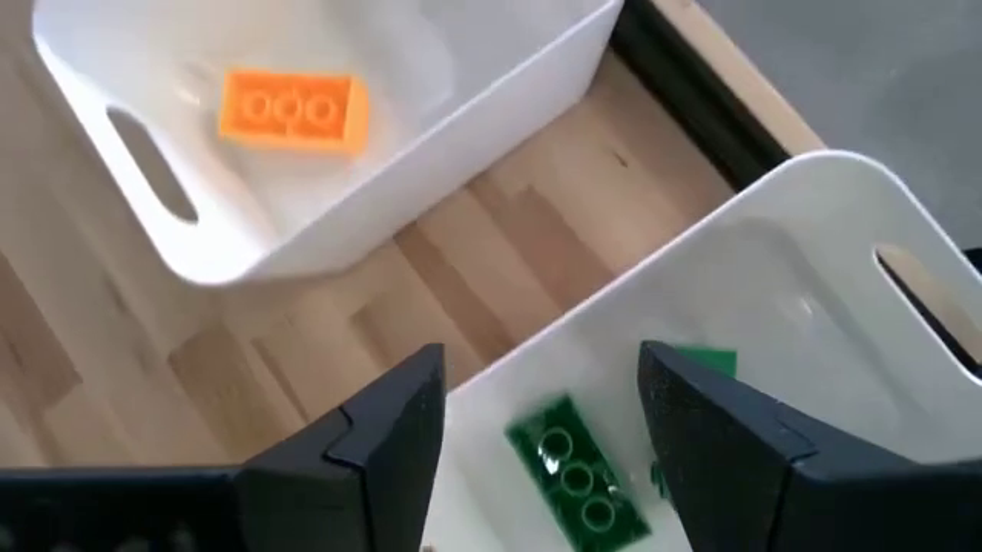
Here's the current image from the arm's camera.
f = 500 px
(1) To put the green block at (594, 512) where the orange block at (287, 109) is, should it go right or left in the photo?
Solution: Left.
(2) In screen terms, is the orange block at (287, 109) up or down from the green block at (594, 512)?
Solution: Up.
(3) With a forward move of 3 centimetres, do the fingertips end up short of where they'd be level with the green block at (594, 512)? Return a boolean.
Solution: True
